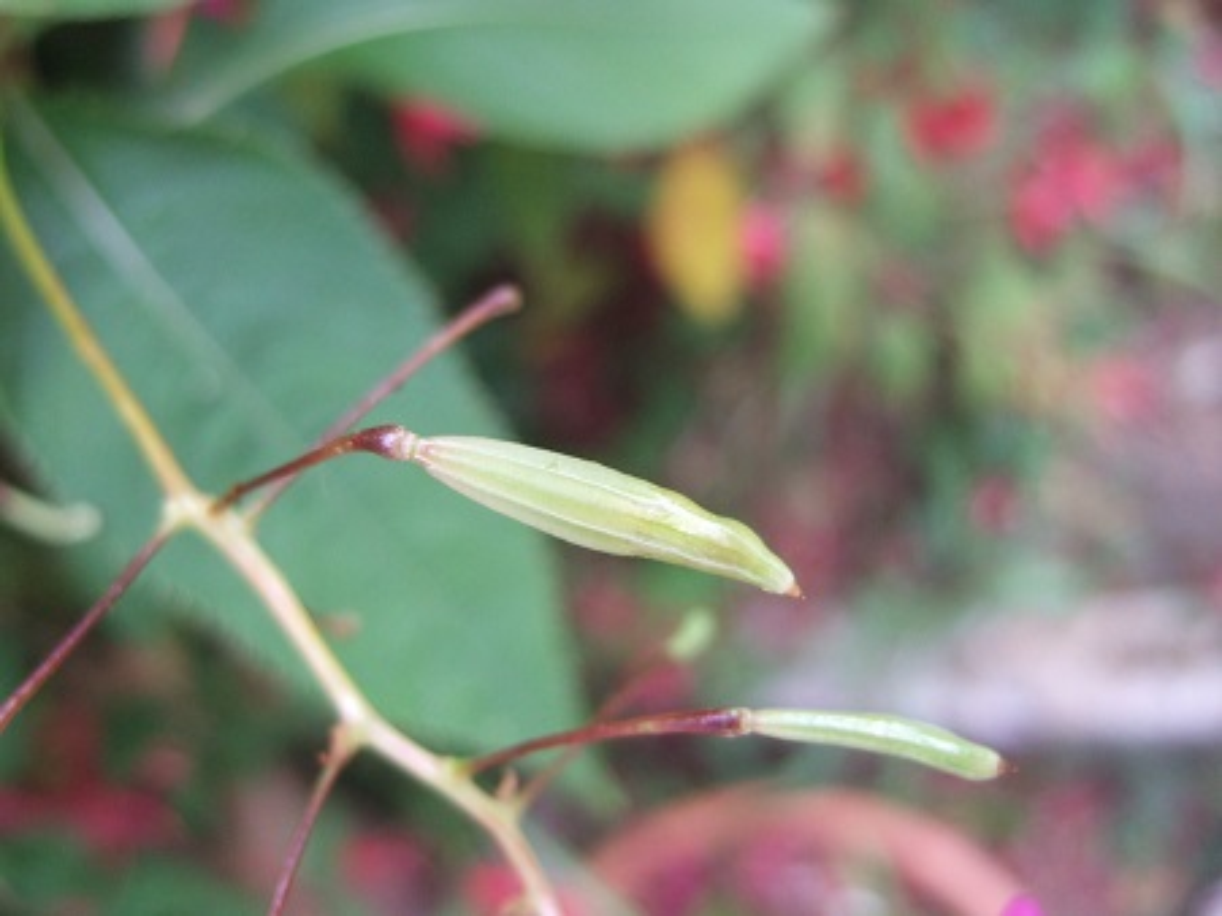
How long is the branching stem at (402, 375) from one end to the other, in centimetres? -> Roughly 2.3 centimetres.
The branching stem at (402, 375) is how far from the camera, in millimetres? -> 144 millimetres, roughly.
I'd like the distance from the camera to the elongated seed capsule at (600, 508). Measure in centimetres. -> 11.5 centimetres or so.
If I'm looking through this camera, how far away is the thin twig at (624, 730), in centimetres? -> I'd say 13.0 centimetres.
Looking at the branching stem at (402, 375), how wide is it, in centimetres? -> Best guess: 0.1 centimetres.
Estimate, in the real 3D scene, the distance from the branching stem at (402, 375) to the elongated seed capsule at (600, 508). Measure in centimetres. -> My estimate is 3.3 centimetres.
